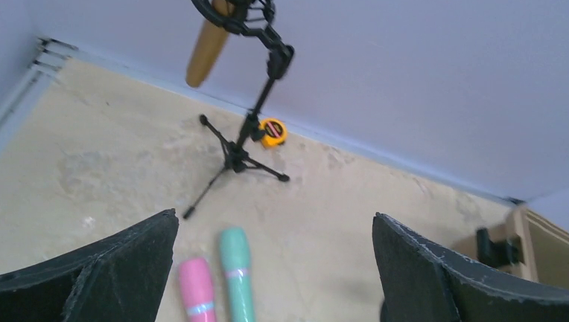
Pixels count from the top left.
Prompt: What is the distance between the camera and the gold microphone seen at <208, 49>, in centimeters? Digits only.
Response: 39.1

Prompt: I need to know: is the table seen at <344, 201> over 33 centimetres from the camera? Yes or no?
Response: yes

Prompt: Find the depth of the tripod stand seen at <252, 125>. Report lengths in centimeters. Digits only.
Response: 43.3

